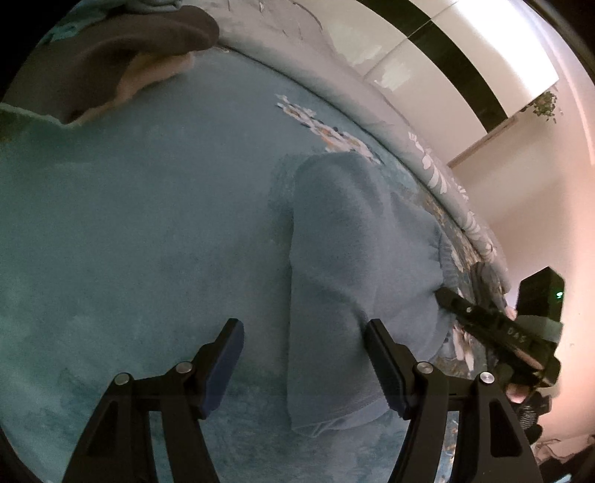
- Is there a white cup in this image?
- no
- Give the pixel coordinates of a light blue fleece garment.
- (349, 260)
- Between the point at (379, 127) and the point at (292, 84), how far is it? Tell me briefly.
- Straight line: 9.0 inches.
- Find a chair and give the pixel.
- This photo doesn't show any chair.
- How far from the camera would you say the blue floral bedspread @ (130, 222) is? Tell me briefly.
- 4.3 inches or so.
